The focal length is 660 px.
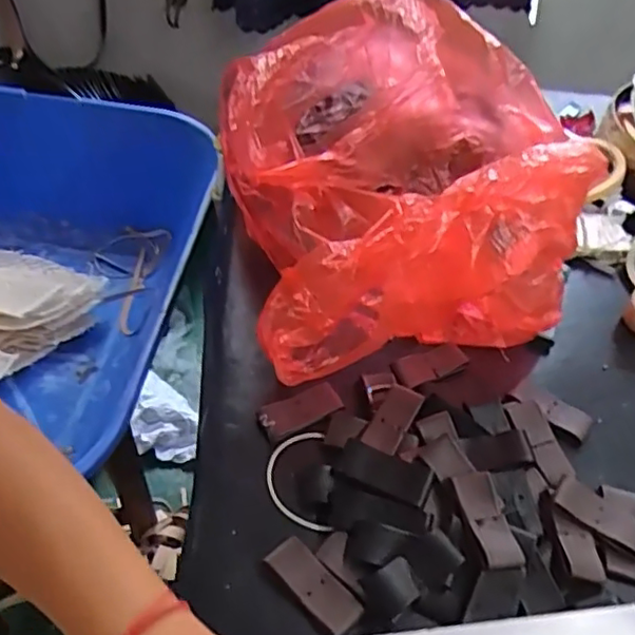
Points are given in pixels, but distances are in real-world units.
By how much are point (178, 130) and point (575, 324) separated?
57.4 centimetres

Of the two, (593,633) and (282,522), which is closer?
(593,633)

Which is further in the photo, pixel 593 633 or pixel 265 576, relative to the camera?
pixel 265 576

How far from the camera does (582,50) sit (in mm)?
1496

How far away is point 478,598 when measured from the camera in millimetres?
383

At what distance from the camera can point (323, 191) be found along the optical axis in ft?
1.854

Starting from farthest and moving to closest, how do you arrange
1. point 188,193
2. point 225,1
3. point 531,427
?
point 225,1
point 188,193
point 531,427

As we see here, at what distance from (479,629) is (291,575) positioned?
0.111 meters

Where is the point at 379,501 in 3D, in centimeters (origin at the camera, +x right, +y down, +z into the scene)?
(3.9, 11.7, 41.0)

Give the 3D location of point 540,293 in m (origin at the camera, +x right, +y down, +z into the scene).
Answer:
(0.152, -0.016, 0.452)

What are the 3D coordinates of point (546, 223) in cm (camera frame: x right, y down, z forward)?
(14.6, -6.0, 42.5)

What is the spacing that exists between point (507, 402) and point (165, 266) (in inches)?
21.96

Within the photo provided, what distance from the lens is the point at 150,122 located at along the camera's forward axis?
0.900 meters

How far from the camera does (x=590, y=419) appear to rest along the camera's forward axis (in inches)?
19.40

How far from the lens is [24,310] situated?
0.778 meters

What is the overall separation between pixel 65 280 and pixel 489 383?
0.546 m

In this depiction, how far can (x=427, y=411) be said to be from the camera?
46.4 centimetres

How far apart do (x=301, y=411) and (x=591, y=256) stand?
1.087ft

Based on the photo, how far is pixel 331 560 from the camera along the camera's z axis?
0.395 m

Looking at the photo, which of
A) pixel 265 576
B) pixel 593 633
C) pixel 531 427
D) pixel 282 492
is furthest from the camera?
pixel 531 427

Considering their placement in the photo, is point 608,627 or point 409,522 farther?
point 409,522

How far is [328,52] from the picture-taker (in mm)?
578

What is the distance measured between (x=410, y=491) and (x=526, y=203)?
0.646 ft
